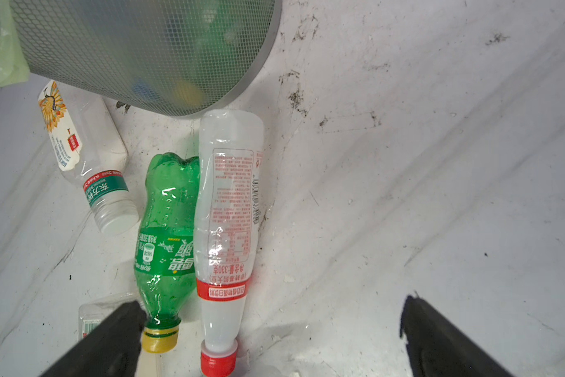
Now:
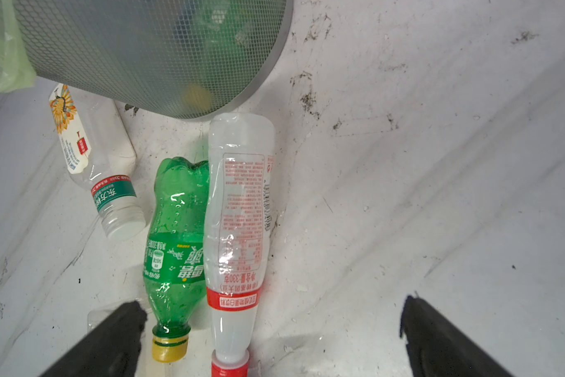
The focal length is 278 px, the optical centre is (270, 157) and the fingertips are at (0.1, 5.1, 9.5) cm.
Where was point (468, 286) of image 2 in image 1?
[444, 274]
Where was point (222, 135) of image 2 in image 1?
[213, 131]
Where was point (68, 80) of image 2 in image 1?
[60, 76]
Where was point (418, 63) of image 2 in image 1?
[399, 63]
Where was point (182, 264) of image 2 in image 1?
[172, 256]
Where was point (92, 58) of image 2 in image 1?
[85, 55]
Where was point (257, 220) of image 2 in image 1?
[246, 213]
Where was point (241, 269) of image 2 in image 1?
[230, 260]
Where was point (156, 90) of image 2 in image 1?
[148, 87]
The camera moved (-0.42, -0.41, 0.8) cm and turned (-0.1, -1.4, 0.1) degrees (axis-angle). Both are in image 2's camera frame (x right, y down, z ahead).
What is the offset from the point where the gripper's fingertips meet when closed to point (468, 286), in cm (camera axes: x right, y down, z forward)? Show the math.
Same point in image 1: (444, 274)
Lens distortion: small
Without the rotation = (444, 274) rotated by (0.1, 1.4, -0.1) degrees = (454, 275)
Shift in x = 454 - 468 = -14 px
Pixels from centre = 454 - 270 = 184 px
Depth = (focal length * move right - pixels from centre * move ahead) / shift = (278 * (-0.42) - 184 * 0.8) / (-14) = (-116.76 - 147.2) / (-14) = -263.96 / (-14) = 18.9 cm
Right of the camera ~ 13.5 cm
Down from the camera ~ 8.2 cm
Offset = (right, down, depth) - fingertips = (13.5, 8.2, 18.9) - (0.1, 5.1, 9.5) = (13.4, 3.1, 9.4) cm
Would the fingertips close on that exact spot? no
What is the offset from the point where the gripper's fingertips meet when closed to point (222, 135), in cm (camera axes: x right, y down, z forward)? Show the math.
Same point in image 1: (213, 131)
Lens distortion: small
Without the rotation = (213, 131) rotated by (0.1, 1.4, -0.1) degrees = (220, 131)
Shift in y = 131 - 135 = -4 px, too small to triangulate
Estimated depth ~ 21.9 cm
Right of the camera ~ -3.7 cm
Down from the camera ~ -1.6 cm
Offset = (right, down, depth) - fingertips = (-3.7, -1.6, 21.9) - (0.1, 5.1, 9.5) = (-3.8, -6.7, 12.4) cm
Would the fingertips close on that exact spot? no
